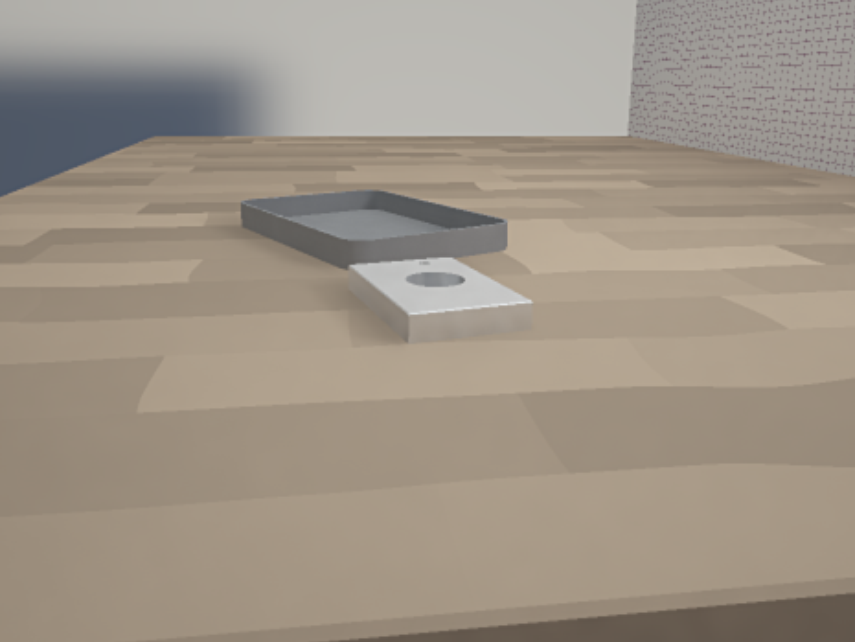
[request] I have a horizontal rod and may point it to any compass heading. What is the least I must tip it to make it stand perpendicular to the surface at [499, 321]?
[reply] 0 degrees.
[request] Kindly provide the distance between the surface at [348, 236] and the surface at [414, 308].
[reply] 0.188 meters.
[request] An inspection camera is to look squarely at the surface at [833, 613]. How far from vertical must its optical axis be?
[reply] 90 degrees.
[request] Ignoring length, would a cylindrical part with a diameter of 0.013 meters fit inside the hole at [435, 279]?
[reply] Yes.
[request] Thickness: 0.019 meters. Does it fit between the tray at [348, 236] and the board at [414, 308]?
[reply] Yes.
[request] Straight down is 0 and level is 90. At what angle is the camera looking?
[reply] 72 degrees.
